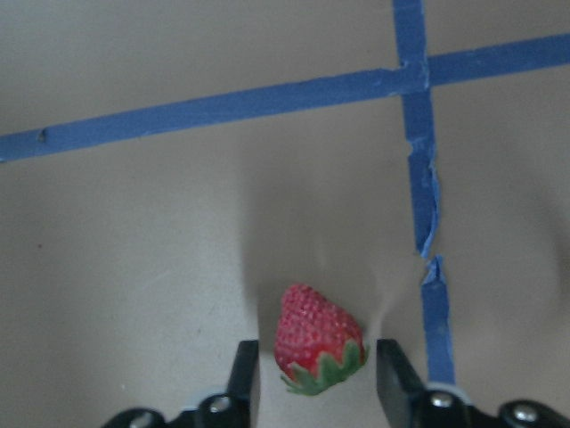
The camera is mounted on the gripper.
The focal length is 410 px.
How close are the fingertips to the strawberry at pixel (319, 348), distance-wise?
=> 0.032 m
